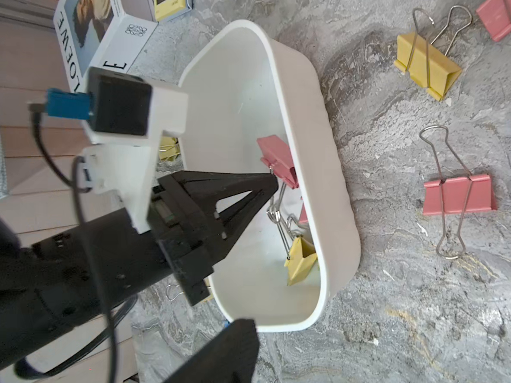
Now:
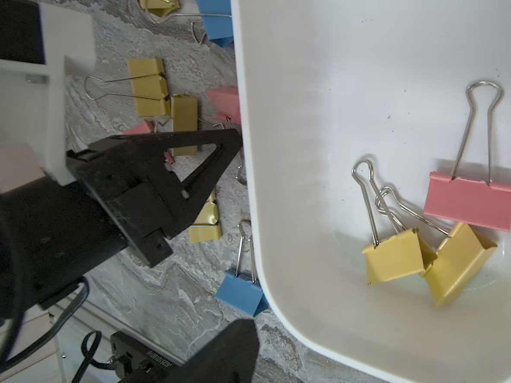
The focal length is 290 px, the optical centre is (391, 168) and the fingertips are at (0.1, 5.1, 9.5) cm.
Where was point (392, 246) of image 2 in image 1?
[293, 253]
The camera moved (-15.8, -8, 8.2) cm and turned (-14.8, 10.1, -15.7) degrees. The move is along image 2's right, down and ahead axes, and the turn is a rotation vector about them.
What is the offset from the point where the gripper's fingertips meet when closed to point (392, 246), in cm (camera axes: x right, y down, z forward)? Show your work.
In image 1: (293, 253)
Lens distortion: small
With the camera's turn undone = (293, 253) rotated by (14.8, -10.1, 15.7) degrees = (226, 142)
Shift in x = 226 - 392 = -166 px
Pixels from centre = 226 - 391 = -165 px
Depth = (focal length * move right - pixels from centre * move ahead) / shift = (290 * (-15.8) - (-165) * 8.2) / (-166) = (-4582 - (-1353)) / (-166) = -3229 / (-166) = 19.5 cm
Right of the camera ~ 0.1 cm
Down from the camera ~ 4.9 cm
Offset = (right, down, depth) - fingertips = (0.1, 4.9, 19.5) - (0.1, 5.1, 9.5) = (0.0, -0.2, 10.0) cm
Is that point where the fingertips would close? no
